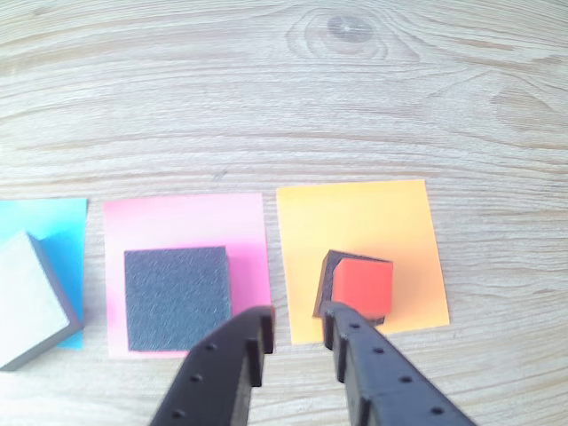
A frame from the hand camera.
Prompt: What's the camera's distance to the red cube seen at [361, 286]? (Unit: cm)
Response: About 24.5cm.

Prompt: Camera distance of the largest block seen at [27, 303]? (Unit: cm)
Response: About 24.0cm.

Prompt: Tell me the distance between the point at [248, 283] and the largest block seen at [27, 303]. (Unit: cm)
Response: About 17.4cm.

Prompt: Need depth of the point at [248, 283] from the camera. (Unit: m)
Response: About 0.274m.

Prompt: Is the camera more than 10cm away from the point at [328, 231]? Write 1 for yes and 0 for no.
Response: 1

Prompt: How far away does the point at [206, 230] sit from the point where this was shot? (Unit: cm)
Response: About 28.2cm.

